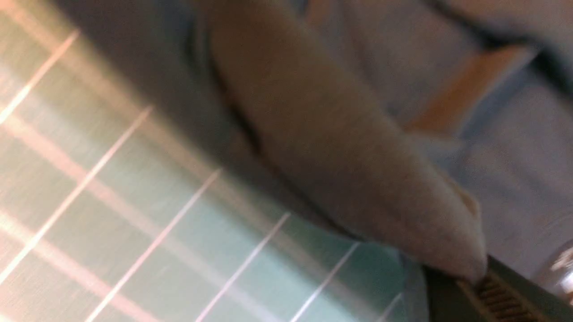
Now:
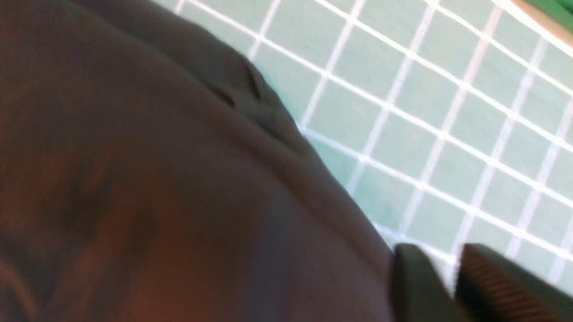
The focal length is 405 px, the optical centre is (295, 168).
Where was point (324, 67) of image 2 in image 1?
out of view
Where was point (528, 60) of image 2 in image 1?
out of view
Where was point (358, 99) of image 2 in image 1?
out of view
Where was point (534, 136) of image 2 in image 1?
out of view
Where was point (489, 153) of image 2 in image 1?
out of view
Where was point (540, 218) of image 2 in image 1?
out of view
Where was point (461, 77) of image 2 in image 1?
out of view
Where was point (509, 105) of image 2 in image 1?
out of view
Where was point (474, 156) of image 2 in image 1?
out of view
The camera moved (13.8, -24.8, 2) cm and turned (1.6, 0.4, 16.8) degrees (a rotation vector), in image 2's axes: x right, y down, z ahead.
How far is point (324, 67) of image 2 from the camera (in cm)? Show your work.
Match in image 1: out of view, so can't triangulate
Depth ≈ 25.9 cm
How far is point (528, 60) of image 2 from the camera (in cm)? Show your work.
Match in image 1: out of view, so can't triangulate
Depth ≈ 30.0 cm
